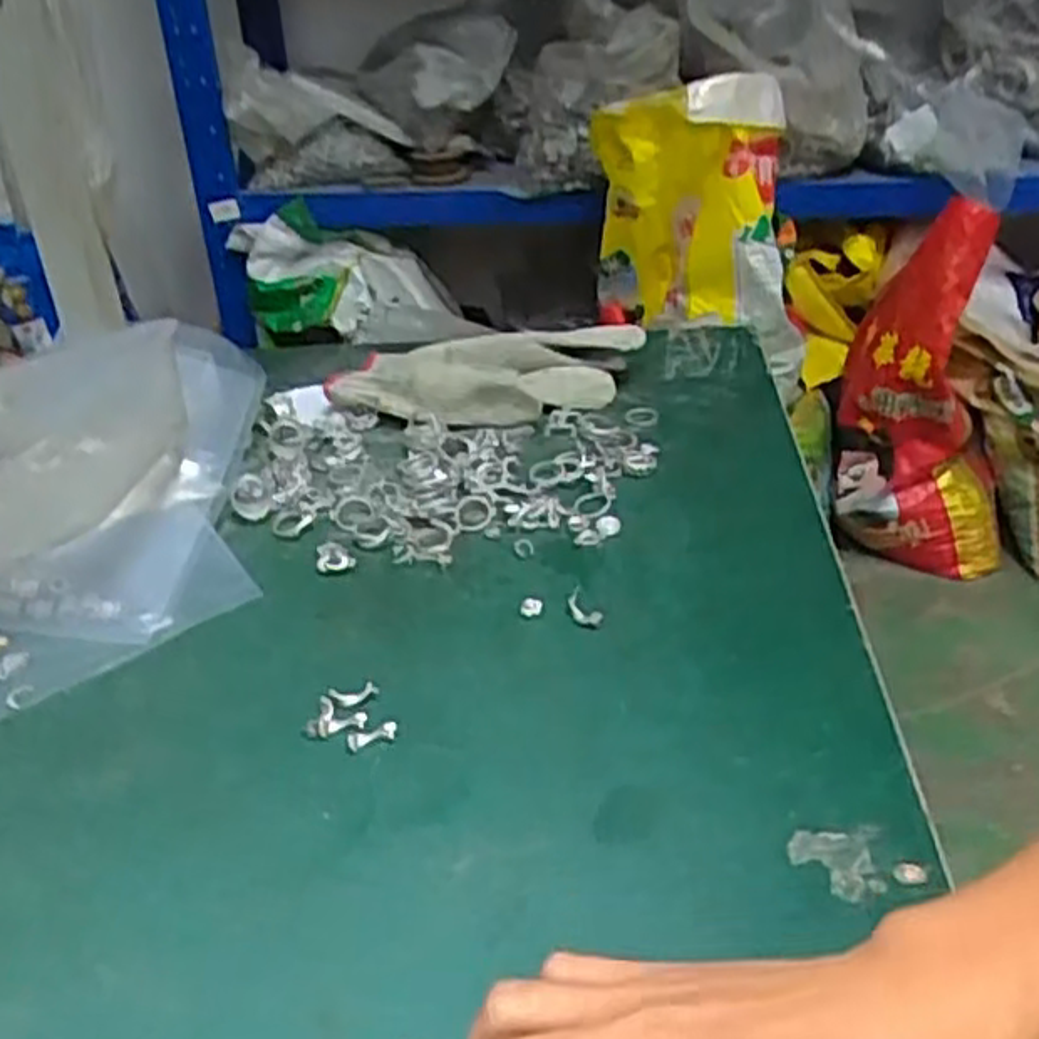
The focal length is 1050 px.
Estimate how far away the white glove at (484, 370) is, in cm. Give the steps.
Opposite edges: (326, 392), (610, 372)
Real size ≈ 18.5 cm
Size in pixels = √((610 - 326)² + (392 - 372)²) = 285 px
Depth = focal length · real size / size in pixels = 1050 · 18.5 / 285 = 68.2 cm
